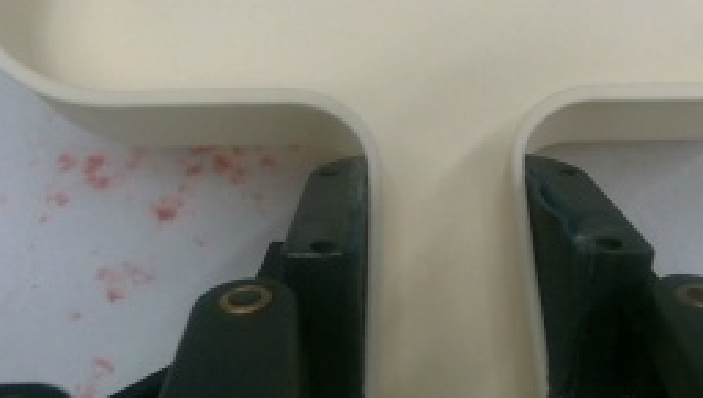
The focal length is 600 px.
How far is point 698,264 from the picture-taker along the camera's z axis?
12.0cm

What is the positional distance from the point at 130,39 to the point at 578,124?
98mm

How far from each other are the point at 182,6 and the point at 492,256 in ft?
0.300

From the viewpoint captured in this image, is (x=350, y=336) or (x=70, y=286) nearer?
(x=350, y=336)

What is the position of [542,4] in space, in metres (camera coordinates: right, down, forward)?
(0.044, -0.044, 0.136)

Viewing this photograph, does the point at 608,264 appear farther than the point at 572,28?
No

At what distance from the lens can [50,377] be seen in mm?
133

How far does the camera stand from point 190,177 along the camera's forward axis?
14.2cm

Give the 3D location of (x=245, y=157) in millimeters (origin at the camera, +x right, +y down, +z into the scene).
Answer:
(-24, -9, 142)

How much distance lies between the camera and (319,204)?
0.293 ft

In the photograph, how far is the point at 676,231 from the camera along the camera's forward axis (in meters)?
0.123

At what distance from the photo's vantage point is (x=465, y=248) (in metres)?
0.111

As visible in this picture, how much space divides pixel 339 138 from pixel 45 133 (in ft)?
0.265

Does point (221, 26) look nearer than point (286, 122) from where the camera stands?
No

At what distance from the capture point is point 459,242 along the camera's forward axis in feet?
0.366

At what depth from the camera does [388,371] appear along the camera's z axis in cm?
10.3

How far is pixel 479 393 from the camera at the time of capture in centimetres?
9.9

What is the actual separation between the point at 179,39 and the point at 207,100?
0.044m

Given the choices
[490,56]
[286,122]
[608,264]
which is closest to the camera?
[608,264]

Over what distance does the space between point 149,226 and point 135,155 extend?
0.059 feet

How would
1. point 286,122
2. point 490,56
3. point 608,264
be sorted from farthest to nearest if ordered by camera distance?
1. point 490,56
2. point 286,122
3. point 608,264

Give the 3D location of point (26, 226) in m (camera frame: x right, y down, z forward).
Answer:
(-0.074, 0.007, 0.145)
